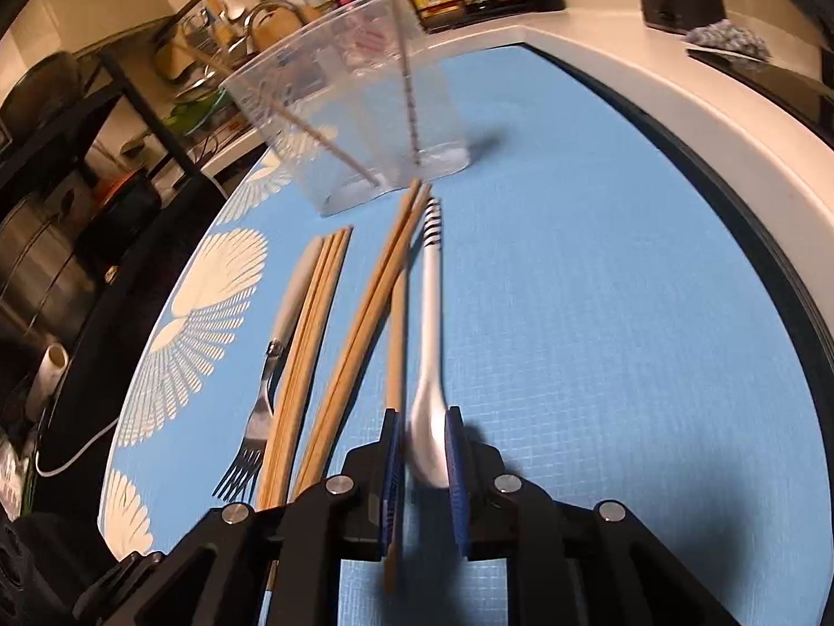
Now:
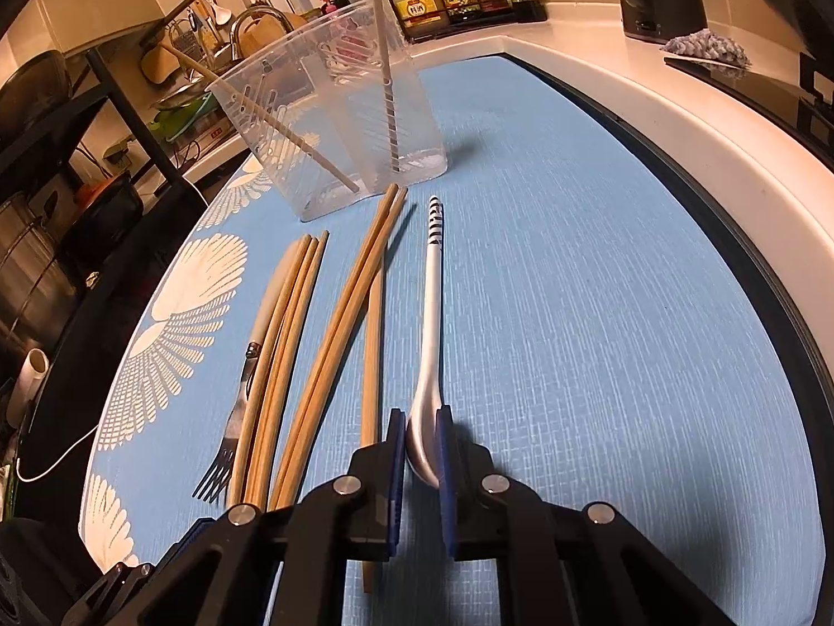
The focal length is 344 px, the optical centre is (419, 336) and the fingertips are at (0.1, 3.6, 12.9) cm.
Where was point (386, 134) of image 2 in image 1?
[406, 128]
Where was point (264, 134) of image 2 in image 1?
[281, 129]
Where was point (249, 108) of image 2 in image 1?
[265, 103]
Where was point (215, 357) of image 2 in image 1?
[236, 355]
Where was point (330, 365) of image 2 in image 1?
[353, 365]
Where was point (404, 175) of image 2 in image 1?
[425, 169]
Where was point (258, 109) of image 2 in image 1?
[275, 103]
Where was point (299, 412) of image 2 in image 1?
[320, 412]
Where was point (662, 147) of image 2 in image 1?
[687, 142]
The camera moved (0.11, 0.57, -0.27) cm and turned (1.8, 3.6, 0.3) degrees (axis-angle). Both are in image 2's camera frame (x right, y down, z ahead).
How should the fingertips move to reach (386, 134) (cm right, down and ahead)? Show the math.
In image 1: (406, 128)
Lens distortion: too large to triangulate
Depth by eye ~ 22.8 cm
Right of the camera ~ -2.5 cm
Down from the camera ~ -15.3 cm
Offset = (right, down, depth) - fingertips = (-2.5, -15.3, 22.8) - (0.1, 3.6, 12.9) = (-2.6, -18.9, 9.9) cm
Would the fingertips close on that exact spot? no
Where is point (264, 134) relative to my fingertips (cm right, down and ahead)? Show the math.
In image 1: (281, 129)
Lens distortion: too large to triangulate
Depth by eye ~ 21.9 cm
Right of the camera ~ -12.3 cm
Down from the camera ~ -16.1 cm
Offset = (right, down, depth) - fingertips = (-12.3, -16.1, 21.9) - (0.1, 3.6, 12.9) = (-12.4, -19.7, 9.0) cm
Would the fingertips close on that exact spot? no
